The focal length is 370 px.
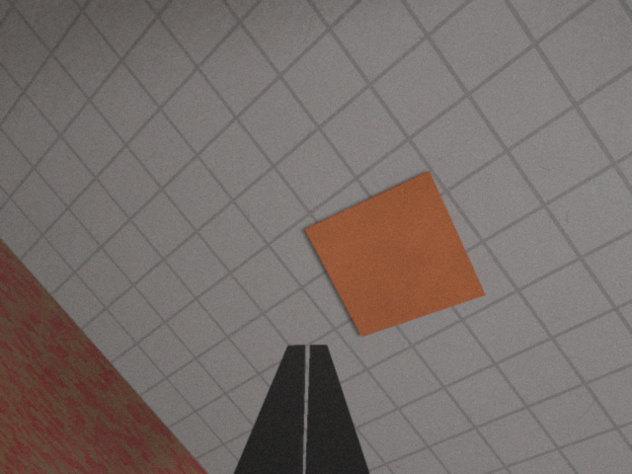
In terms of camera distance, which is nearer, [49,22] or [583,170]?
[583,170]

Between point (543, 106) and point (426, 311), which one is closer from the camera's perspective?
point (543, 106)

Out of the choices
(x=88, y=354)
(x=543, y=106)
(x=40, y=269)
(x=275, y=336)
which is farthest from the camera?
(x=88, y=354)

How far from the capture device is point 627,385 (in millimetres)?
275

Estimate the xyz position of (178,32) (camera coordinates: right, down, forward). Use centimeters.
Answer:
(-10.0, -14.9, 27.2)

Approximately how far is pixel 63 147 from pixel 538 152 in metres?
0.371

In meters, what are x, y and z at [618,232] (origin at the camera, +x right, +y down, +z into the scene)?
(0.199, -0.003, 0.247)

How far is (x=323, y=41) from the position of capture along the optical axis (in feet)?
0.830

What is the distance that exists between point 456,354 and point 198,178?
0.249 meters

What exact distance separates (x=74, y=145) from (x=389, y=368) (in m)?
0.327

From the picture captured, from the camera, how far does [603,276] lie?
0.842 ft

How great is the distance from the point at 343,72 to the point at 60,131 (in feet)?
0.803

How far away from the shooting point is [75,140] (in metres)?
0.318

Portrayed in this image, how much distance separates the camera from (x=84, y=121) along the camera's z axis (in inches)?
12.24

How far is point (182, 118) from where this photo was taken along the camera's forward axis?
0.954 feet

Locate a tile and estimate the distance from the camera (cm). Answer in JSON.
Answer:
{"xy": [396, 257], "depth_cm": 28.3}

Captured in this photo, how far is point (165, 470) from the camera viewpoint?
1.556 metres

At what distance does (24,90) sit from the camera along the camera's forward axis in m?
0.315
